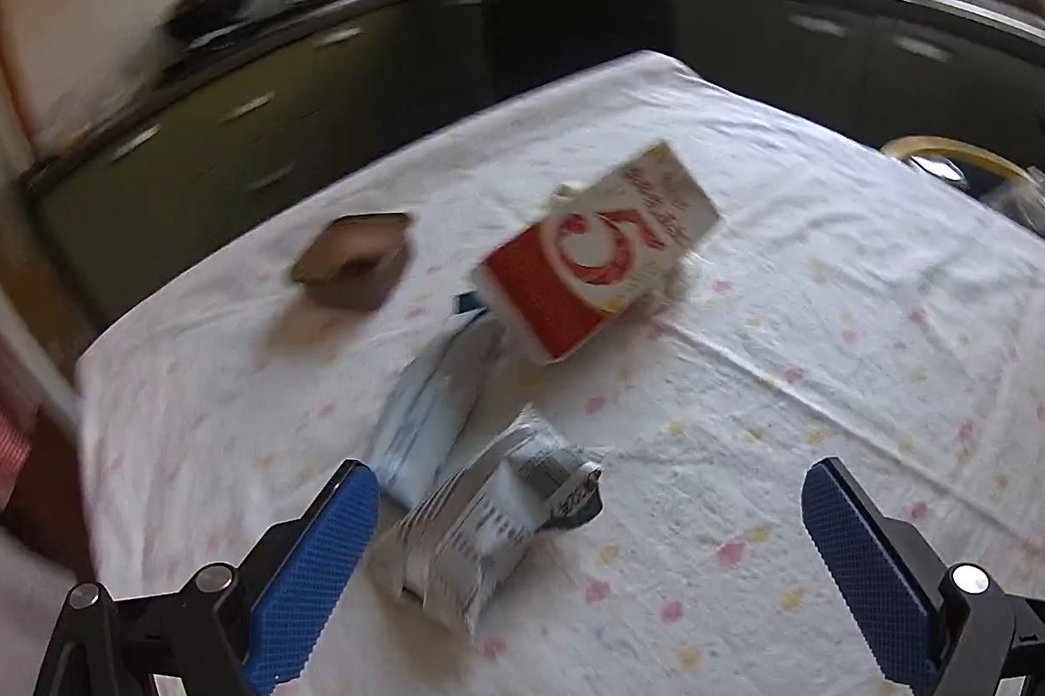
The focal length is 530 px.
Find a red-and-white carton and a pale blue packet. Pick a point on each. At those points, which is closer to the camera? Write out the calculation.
Red-and-white carton: at (597, 265), depth ≈ 22.2 cm
Pale blue packet: at (434, 420), depth ≈ 20.1 cm
Comparison: 20.1 < 22.2
Closer: pale blue packet
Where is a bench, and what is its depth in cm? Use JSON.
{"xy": [846, 402], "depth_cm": 20.7}
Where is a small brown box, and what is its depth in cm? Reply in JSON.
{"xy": [356, 265], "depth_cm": 29.3}
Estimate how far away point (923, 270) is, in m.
0.262
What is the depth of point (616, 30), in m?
1.021
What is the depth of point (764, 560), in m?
0.164
